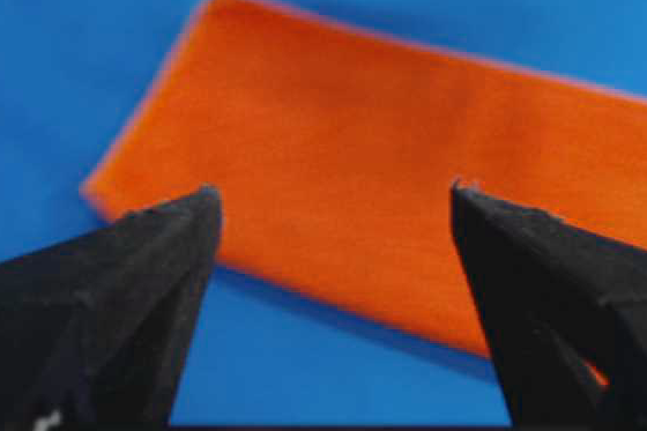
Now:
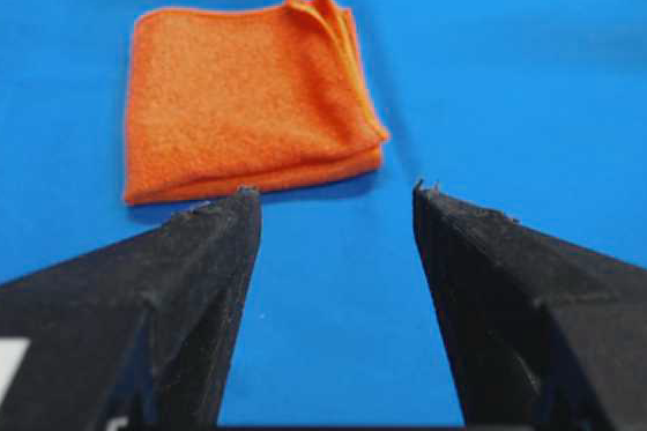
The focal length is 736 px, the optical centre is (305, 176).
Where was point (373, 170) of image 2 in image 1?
out of view
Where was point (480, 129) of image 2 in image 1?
out of view
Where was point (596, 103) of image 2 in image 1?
out of view
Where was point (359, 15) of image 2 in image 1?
out of view
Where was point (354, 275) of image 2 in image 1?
out of view
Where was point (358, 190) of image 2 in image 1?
out of view
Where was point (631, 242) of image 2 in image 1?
out of view
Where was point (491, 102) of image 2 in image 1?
out of view
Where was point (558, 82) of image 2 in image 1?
out of view
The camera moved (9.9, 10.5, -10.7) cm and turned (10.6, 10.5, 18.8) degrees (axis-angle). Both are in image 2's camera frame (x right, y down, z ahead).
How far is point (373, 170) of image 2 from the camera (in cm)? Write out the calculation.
In image 1: out of view, so can't triangulate
Depth ~ 39.5 cm
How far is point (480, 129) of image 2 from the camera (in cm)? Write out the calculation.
In image 1: out of view, so can't triangulate
Depth ~ 41.2 cm
